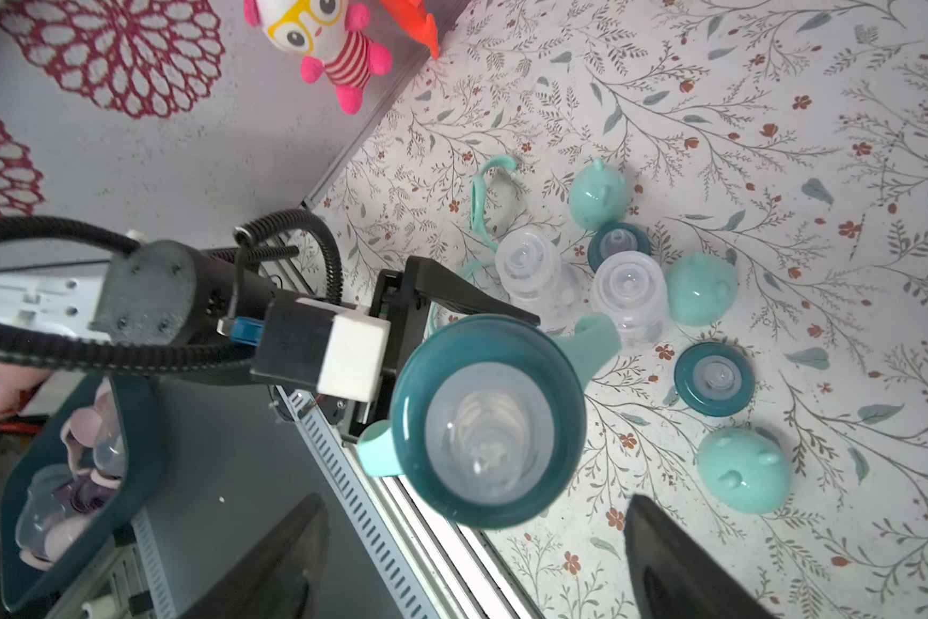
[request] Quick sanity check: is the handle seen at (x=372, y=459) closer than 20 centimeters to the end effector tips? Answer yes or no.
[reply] Yes.
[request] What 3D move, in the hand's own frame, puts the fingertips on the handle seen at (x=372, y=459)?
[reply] Left: 4.8 centimeters, then down: 3.9 centimeters, then forward: 5.5 centimeters.
